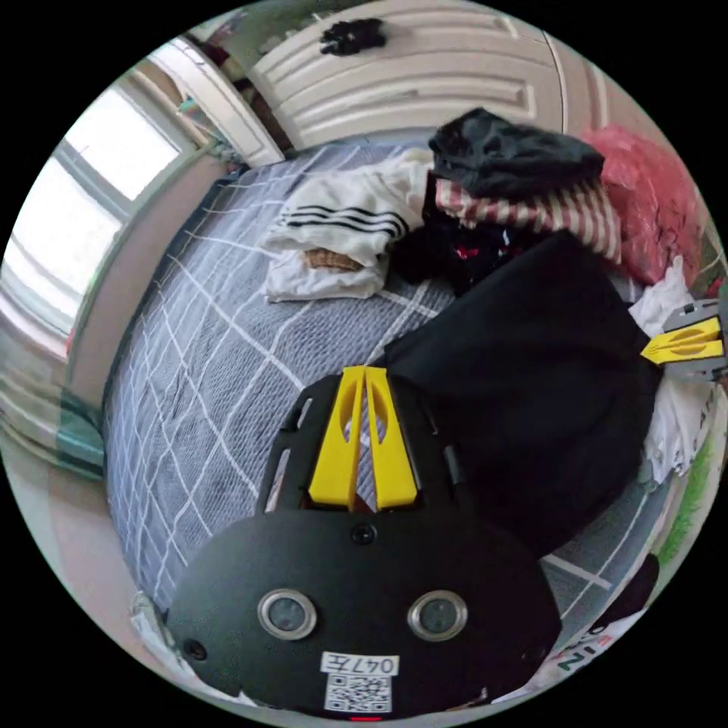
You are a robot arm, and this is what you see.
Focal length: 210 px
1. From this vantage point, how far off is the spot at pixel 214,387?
approx. 15.0 in
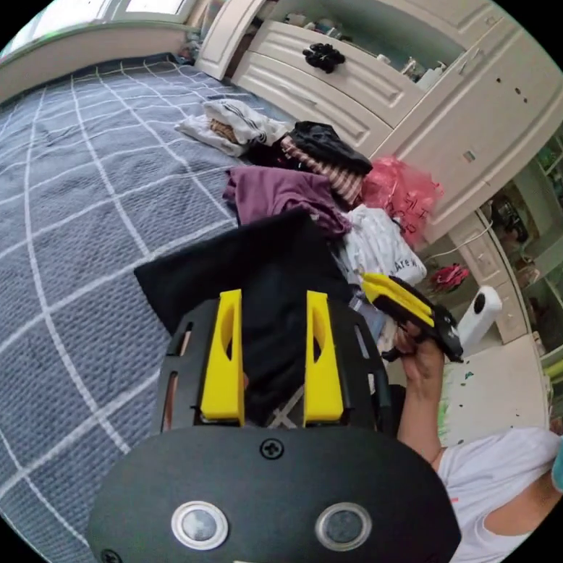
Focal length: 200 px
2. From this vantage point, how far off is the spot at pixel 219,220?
approx. 15.5 in
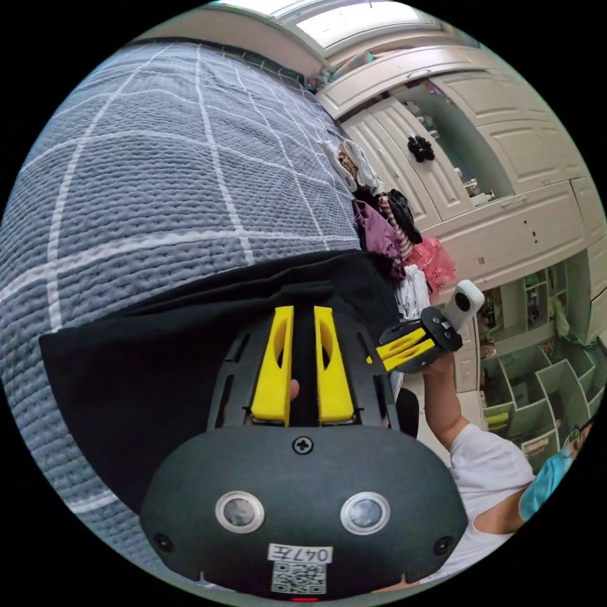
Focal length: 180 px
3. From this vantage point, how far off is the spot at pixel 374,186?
approx. 21.6 in
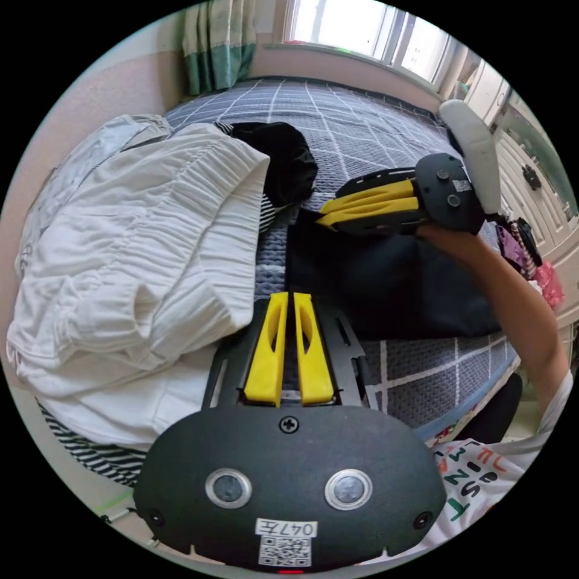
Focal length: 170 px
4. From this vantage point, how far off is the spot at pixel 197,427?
approx. 1.7 in
